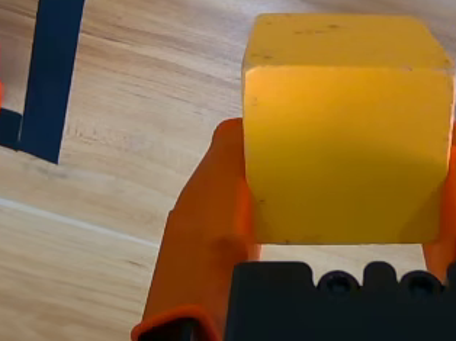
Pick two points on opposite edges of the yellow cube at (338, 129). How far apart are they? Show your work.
True size ≈ 4.1 cm
Edge pixels: (244, 129), (450, 129)
Size in pixels = 450 - 244 = 206 px
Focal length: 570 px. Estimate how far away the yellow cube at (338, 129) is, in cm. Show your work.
Distance from the camera = focal length * true size / size in pixels = 570 * 4.1 / 206 = 11.3 cm
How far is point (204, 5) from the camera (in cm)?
24.4
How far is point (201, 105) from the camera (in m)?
0.26
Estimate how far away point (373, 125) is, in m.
0.11
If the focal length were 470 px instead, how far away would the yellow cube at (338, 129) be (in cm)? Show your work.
Distance from the camera = focal length * true size / size in pixels = 470 * 4.1 / 206 = 9.4 cm
